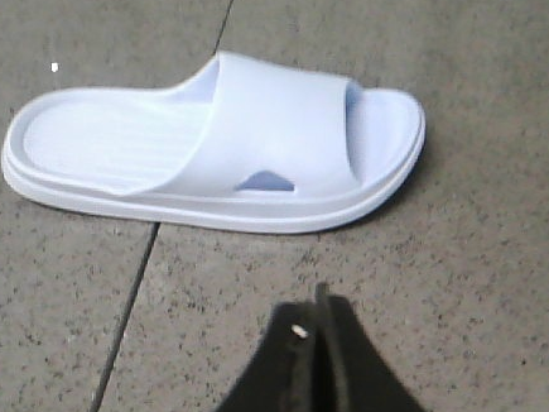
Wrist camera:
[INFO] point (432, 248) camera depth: 33 centimetres.
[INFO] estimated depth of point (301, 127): 33 centimetres.
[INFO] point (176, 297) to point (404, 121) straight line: 16 centimetres.
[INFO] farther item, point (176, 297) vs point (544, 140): Point (544, 140).
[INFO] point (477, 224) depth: 34 centimetres.
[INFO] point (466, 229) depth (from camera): 34 centimetres.
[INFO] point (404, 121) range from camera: 35 centimetres.
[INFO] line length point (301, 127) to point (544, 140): 16 centimetres.
